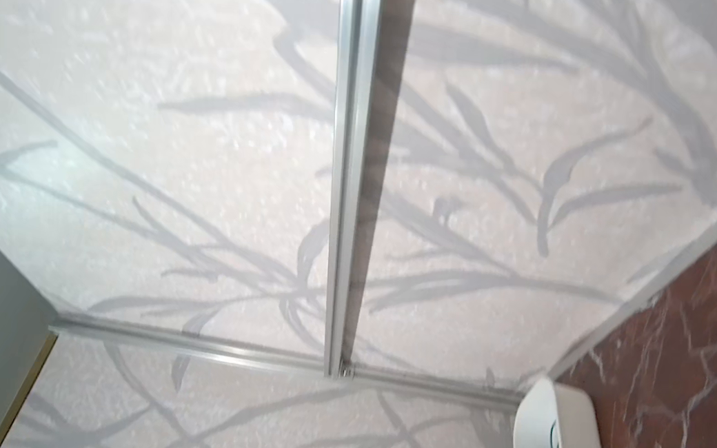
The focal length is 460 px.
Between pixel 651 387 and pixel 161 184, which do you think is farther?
pixel 161 184

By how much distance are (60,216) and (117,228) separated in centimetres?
7.7

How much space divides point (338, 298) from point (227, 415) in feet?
1.29

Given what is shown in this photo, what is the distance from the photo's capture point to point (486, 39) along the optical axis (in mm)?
392

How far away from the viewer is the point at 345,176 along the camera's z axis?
0.48 meters

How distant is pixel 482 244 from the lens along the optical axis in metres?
0.59

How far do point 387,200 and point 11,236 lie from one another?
0.60 m

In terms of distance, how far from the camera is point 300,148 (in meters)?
0.52

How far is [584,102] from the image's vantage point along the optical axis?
41.3cm

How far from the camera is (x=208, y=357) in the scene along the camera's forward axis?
3.136 feet

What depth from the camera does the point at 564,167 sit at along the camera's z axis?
18.56 inches

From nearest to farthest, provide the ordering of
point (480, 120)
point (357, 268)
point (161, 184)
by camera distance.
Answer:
point (480, 120)
point (161, 184)
point (357, 268)

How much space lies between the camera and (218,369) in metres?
0.95

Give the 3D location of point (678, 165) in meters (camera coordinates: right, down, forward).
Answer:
(0.315, -0.054, 0.439)

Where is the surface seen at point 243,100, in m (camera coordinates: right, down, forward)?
(-0.113, -0.113, 0.489)

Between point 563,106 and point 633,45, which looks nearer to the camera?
point 633,45

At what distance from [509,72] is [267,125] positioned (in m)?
0.25

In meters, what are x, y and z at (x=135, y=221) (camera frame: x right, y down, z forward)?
(-0.310, 0.000, 0.688)

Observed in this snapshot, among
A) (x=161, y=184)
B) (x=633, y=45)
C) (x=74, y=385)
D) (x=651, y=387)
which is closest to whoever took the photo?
(x=633, y=45)

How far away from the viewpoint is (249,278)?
756 millimetres

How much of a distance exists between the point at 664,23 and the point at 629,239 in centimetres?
25.4

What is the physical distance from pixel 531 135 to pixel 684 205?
19.0cm
